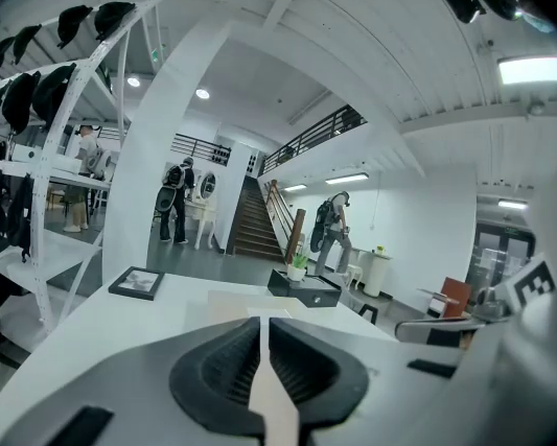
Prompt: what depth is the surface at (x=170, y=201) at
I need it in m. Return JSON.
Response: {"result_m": 2.44}

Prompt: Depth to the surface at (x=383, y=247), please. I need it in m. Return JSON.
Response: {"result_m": 2.64}

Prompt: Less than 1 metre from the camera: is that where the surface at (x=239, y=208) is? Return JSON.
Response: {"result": false}

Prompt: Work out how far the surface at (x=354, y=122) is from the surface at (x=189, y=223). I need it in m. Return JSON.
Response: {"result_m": 4.35}

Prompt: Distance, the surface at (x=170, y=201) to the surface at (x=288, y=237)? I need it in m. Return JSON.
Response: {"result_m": 2.68}

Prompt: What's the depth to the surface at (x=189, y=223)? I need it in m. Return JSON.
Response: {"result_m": 3.40}

